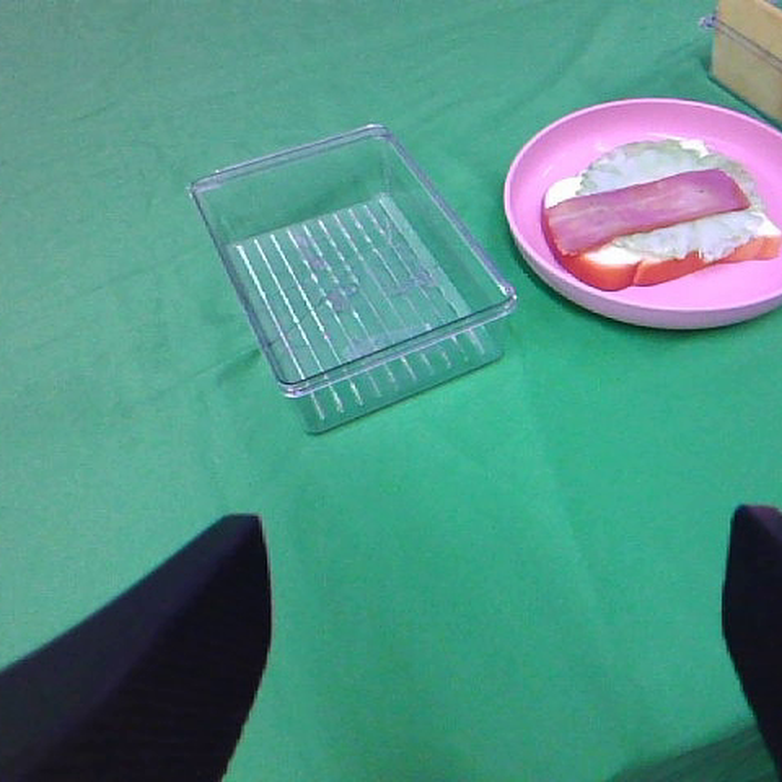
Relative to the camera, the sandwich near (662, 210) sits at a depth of 50 centimetres.
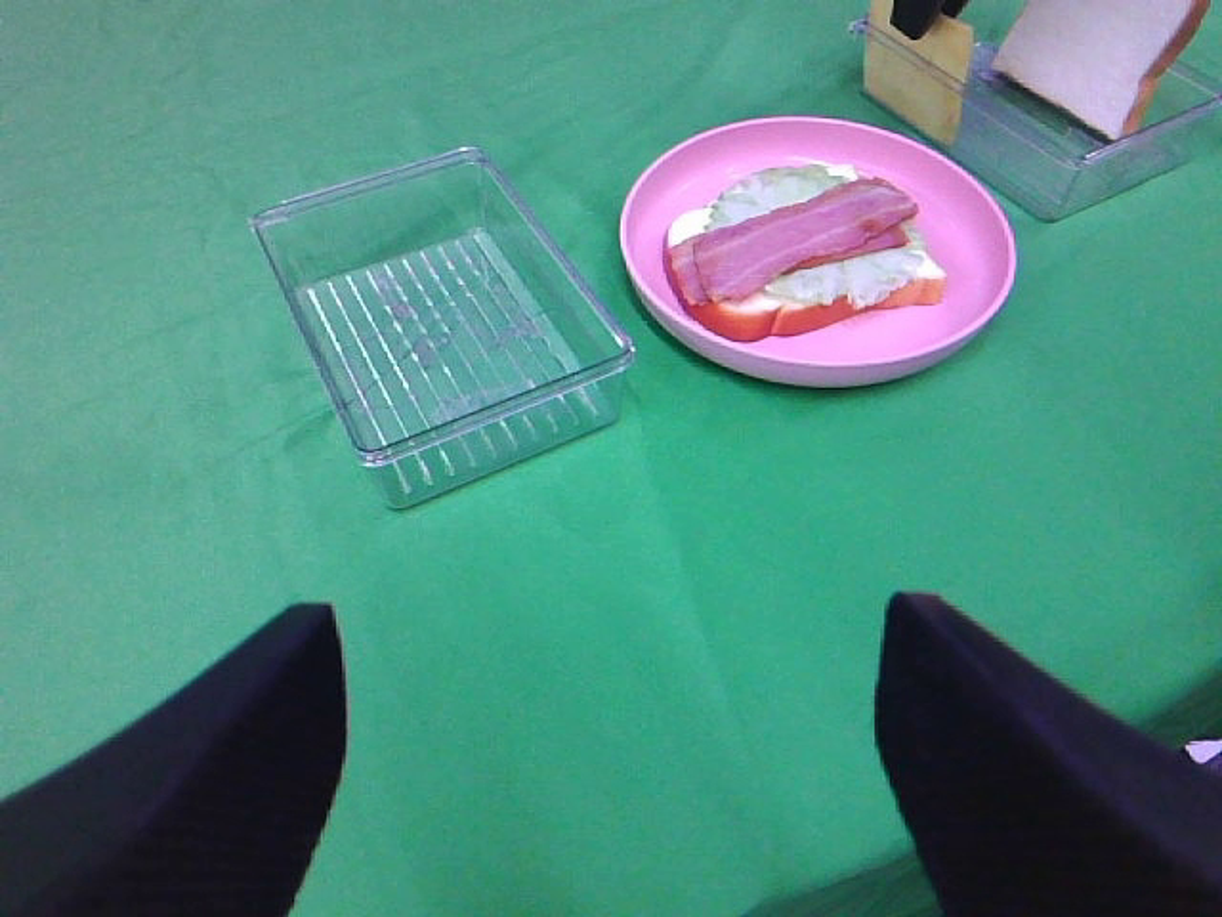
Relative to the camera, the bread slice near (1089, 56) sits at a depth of 60 centimetres.
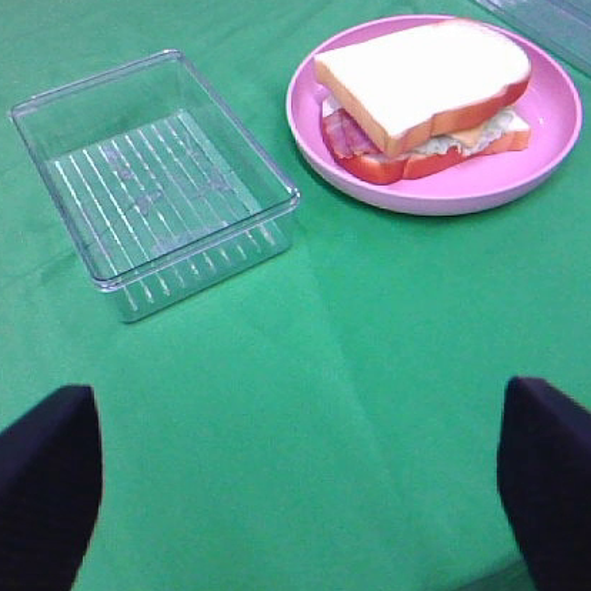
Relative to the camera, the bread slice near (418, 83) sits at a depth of 49 centimetres.
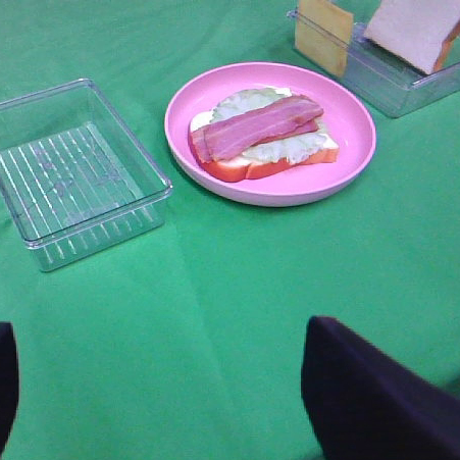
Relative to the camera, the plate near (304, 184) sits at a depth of 49 centimetres.
